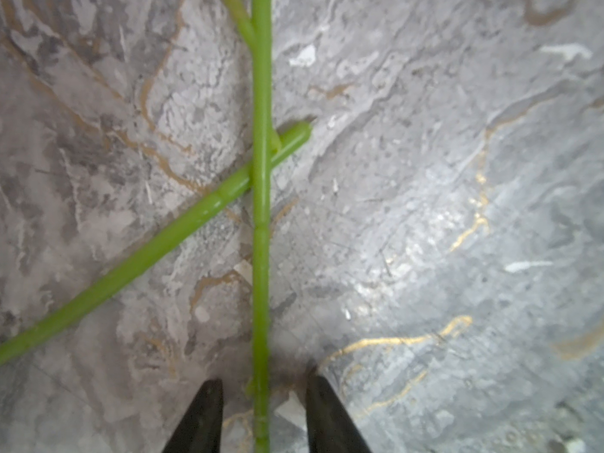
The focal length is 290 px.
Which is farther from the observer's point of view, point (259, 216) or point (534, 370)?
point (534, 370)

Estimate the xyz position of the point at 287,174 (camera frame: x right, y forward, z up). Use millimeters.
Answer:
(-5, 83, 14)

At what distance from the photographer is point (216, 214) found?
8.2 centimetres

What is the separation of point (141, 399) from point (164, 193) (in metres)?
0.067

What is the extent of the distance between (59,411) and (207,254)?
0.247 feet

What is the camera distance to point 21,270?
0.079 metres

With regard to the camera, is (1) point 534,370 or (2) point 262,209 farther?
(1) point 534,370

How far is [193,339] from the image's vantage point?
0.293 ft

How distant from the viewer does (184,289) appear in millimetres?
86

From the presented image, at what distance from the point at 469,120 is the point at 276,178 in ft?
0.180

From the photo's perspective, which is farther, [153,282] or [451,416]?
[451,416]

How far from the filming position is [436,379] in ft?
0.331

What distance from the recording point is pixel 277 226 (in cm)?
8.5

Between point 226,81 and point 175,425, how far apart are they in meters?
0.105

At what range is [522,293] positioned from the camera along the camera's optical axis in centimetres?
9.8

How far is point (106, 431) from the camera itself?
0.093 m

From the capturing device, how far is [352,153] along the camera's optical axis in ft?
0.274

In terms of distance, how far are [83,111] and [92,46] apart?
0.052ft

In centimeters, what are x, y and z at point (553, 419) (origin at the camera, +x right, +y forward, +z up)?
(8.2, 10.8, -6.0)

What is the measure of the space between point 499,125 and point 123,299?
0.119m

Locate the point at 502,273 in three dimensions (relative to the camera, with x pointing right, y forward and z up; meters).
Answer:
(0.059, 0.096, -0.013)
